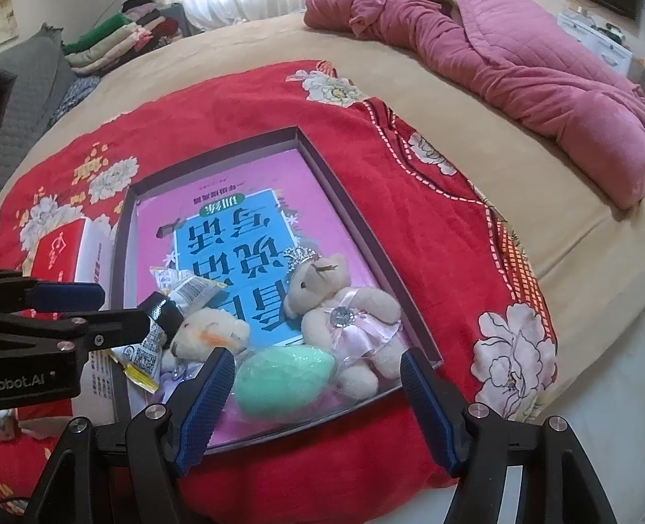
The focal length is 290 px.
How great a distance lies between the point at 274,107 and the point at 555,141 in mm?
477

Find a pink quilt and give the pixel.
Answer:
(515,56)

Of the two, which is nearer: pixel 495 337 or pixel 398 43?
pixel 495 337

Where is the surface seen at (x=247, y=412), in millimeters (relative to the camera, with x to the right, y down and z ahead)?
(-42, 85, 146)

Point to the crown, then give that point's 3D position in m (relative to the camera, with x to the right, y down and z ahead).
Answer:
(302, 257), at (-0.015, -0.004, 0.215)

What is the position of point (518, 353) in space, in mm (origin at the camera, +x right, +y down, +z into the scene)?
(156, 71, 186)

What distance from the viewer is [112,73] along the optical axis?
1.058 m

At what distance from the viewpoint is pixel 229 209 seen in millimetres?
291

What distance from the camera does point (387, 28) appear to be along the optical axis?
636 mm

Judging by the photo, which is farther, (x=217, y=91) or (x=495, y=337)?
(x=217, y=91)

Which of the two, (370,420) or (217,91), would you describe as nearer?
(370,420)

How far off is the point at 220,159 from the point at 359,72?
0.406 meters

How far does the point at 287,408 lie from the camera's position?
0.143 metres

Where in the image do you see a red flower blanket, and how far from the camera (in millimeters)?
[421,198], 280 millimeters

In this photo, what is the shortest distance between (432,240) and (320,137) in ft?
0.665

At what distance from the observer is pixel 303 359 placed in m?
0.151

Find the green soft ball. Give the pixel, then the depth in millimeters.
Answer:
(286, 380), 145 millimeters

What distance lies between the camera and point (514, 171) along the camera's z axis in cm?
31.7

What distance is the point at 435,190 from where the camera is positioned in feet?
0.943

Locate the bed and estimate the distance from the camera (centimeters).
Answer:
[539, 198], 28.6 centimeters

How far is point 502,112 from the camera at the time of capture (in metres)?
0.421

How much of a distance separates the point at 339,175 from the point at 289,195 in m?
0.057
